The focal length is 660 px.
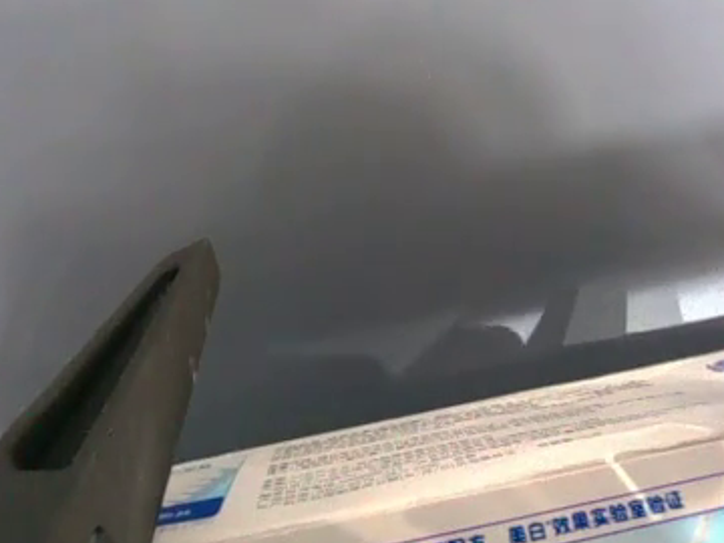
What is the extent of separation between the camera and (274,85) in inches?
6.65

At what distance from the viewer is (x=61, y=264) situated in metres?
0.162

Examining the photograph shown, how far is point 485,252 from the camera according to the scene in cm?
16.1

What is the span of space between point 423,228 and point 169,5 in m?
0.086

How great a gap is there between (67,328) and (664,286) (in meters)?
0.145

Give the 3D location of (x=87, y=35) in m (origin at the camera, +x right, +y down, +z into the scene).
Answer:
(-0.068, -0.059, 0.172)

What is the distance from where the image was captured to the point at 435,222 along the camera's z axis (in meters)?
0.161

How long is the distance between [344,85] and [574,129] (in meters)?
0.059

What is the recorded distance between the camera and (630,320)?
6.24 inches

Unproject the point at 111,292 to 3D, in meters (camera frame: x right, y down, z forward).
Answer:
(-0.059, 0.005, 0.160)

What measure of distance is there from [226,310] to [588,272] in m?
0.090

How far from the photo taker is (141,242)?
162 mm

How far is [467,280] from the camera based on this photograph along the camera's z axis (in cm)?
16.0

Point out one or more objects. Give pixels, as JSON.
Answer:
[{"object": "box", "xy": [531, 513]}]

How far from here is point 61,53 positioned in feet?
0.564
